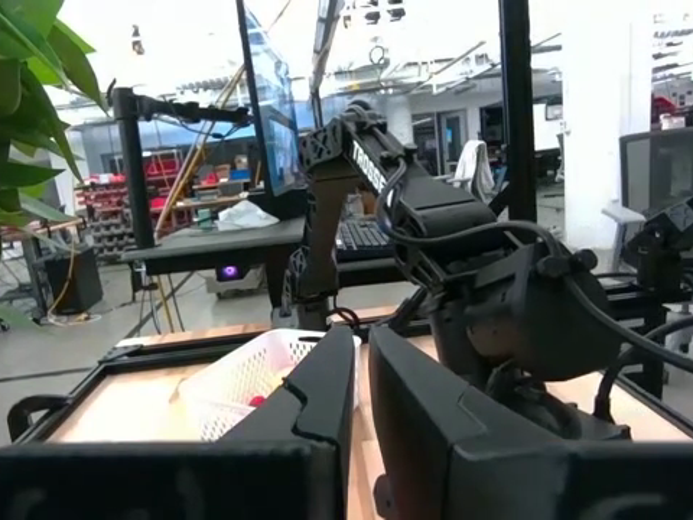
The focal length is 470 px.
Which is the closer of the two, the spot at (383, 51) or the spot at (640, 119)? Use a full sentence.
Looking at the spot at (383, 51) and the spot at (640, 119), what sits nearer the lens is the spot at (640, 119).
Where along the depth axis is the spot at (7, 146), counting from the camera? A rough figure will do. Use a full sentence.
The spot at (7, 146) lies at roughly 16 centimetres from the camera.
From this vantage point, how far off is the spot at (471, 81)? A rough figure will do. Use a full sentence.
The range from the camera to the spot at (471, 81) is 495 centimetres.
